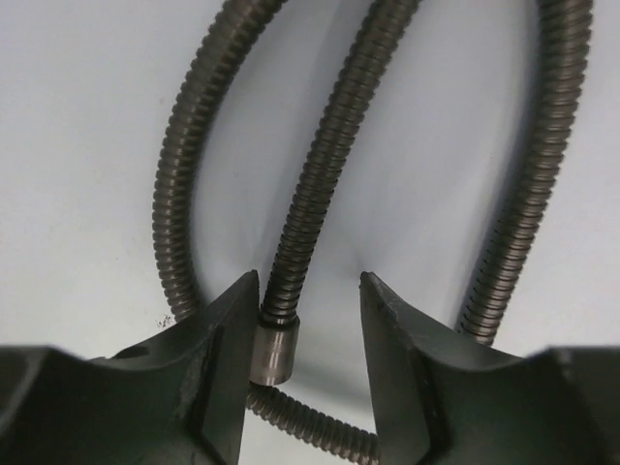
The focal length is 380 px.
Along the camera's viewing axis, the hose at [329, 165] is 12.7 cm out.
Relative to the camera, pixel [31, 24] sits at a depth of 13.1 cm.
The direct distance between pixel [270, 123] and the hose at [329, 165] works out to 2.9 cm.
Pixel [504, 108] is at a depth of 12.9 cm.
